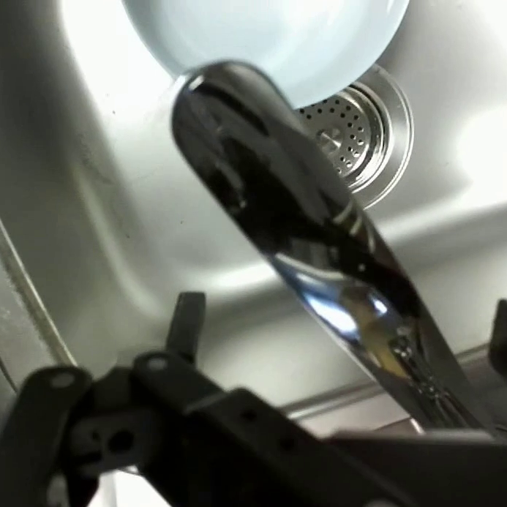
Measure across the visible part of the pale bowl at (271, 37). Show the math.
Real size ~ 15.5 cm
Edges: (151, 54), (380, 54)
Size in pixels = 380 - 151 = 229 px
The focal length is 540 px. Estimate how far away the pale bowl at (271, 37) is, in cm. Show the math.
Depth = focal length * real size / size in pixels = 540 * 15.5 / 229 = 36.6 cm
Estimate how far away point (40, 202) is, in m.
0.35
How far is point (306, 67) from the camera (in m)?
0.38
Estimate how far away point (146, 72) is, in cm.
38.9
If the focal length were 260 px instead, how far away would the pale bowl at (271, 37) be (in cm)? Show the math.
Depth = focal length * real size / size in pixels = 260 * 15.5 / 229 = 17.6 cm
